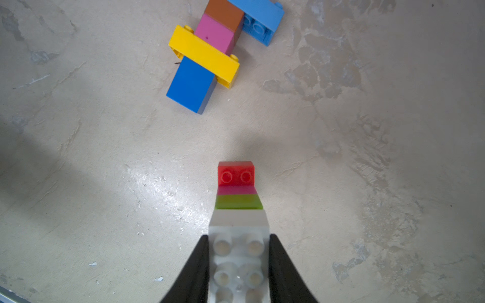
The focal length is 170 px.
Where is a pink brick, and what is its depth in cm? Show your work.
Location: (211, 30)
Opposite edges: (210, 44), (222, 25)
Size in pixels = √((222 − 210)² + (44 − 25)²) = 22 px
True size ≈ 2.0 cm
Distance from the camera = focal length × true size ÷ size in pixels = 170 × 2.0 ÷ 22 = 15.5 cm
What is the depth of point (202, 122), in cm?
19.6
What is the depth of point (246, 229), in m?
0.088
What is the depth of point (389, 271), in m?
0.241
